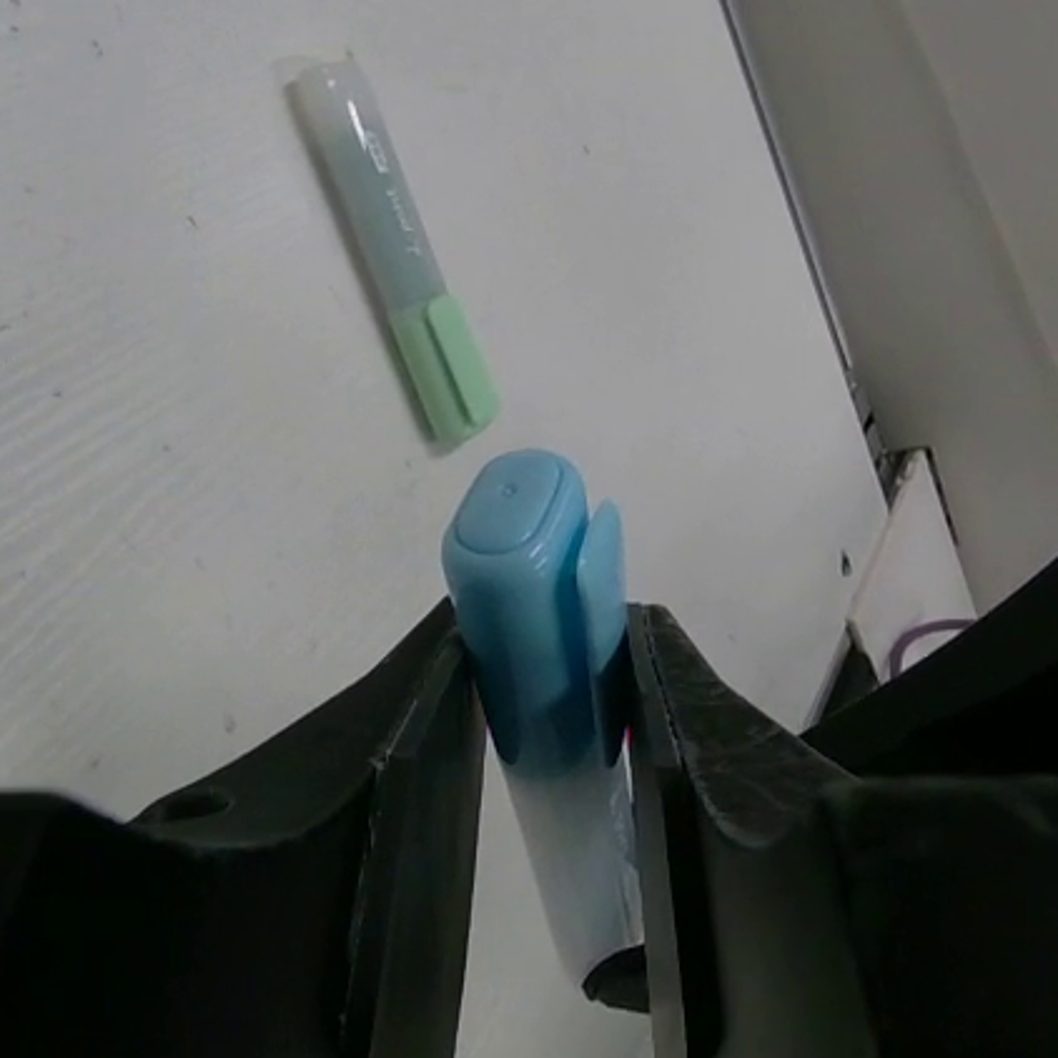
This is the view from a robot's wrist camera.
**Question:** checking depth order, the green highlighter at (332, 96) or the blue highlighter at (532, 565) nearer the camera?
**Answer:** The blue highlighter.

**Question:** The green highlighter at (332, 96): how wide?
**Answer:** 1.9 centimeters.

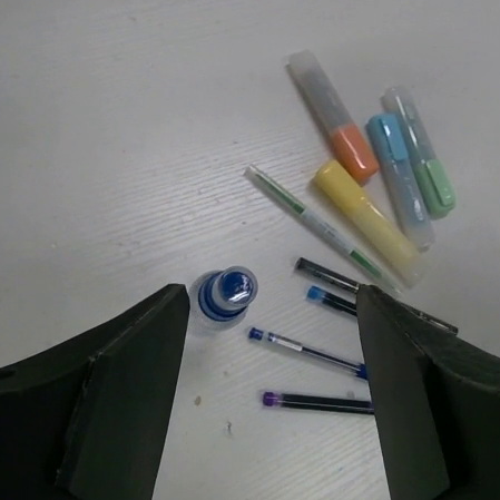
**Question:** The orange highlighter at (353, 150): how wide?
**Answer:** 2.2 centimeters.

